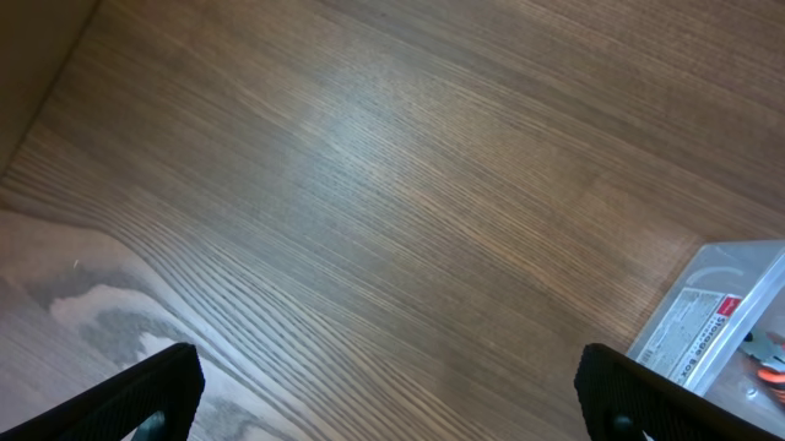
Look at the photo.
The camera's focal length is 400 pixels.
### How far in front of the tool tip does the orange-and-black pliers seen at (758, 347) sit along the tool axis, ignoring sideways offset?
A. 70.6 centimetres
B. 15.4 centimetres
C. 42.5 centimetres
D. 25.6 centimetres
B

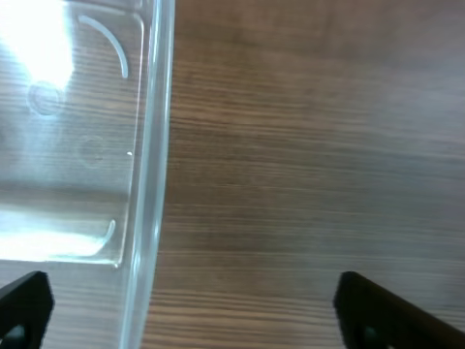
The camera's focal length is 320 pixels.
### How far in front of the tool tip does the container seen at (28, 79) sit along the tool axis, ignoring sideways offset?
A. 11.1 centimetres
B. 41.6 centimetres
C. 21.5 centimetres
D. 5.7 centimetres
A

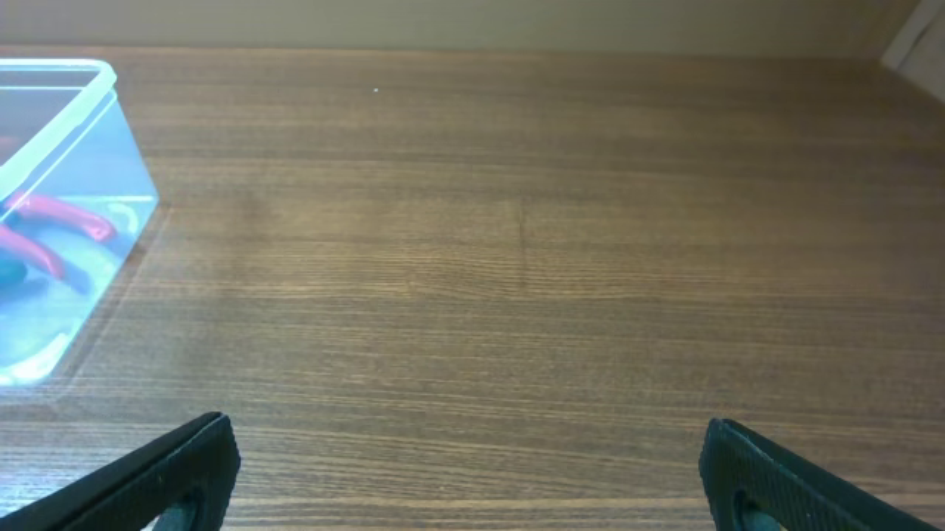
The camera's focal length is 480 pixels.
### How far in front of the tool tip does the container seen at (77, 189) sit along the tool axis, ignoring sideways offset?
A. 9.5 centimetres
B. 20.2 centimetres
B

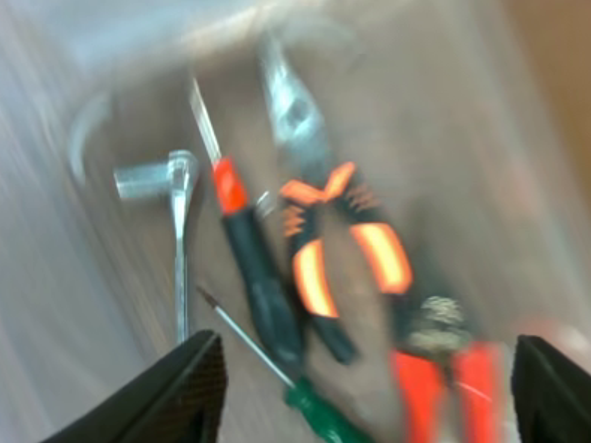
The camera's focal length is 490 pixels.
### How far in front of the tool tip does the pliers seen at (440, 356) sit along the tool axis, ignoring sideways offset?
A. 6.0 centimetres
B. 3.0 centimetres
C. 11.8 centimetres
C

